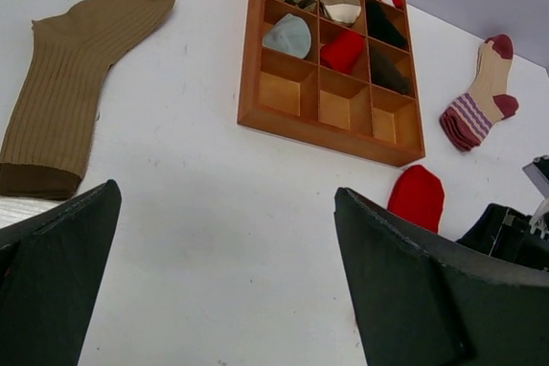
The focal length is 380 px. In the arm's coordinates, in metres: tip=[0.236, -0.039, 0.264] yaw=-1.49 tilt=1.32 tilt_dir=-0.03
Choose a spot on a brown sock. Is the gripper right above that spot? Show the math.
Brown sock: pixel (80, 43)
Going straight down, the gripper lands at: (130, 261)
Error right in the picture ≈ -0.087 m
Error up in the picture ≈ 0.227 m
Picture right, in the arm's axes = (cos(yaw), sin(yaw)) = (cos(-1.49), sin(-1.49)) = (0.081, -0.997)
Picture up, in the arm's axes = (-sin(yaw), cos(yaw)) = (0.997, 0.081)
Move = error right * picture right + error up * picture up = -0.087 * (0.081, -0.997) + 0.227 * (0.997, 0.081) = (0.219, 0.105) m
Target = tip + move = (0.236, -0.039) + (0.219, 0.105) = (0.455, 0.066) m
Distance to move = sqrt(0.219^2 + 0.105^2) = 0.243 m
Lined up (within 0.02 m)? 0.243 >= 0.02, so no
